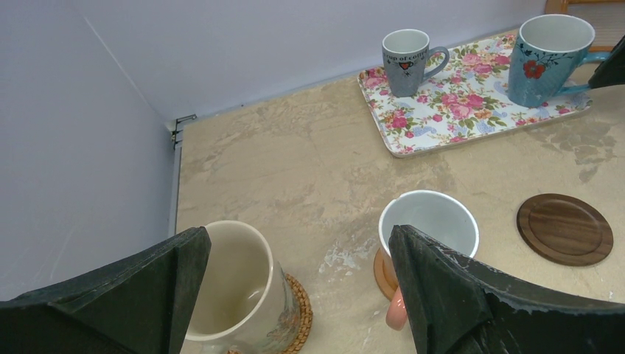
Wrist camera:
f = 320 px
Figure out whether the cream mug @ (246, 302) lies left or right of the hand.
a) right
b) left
b

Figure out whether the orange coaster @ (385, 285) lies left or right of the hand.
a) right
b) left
a

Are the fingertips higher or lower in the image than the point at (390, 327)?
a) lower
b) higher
b

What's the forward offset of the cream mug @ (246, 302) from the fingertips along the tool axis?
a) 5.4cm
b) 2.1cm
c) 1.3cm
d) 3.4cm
a

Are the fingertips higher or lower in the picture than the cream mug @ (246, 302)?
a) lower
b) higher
b

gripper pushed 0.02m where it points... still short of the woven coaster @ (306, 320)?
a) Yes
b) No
a

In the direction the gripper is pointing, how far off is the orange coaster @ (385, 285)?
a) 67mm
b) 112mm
a

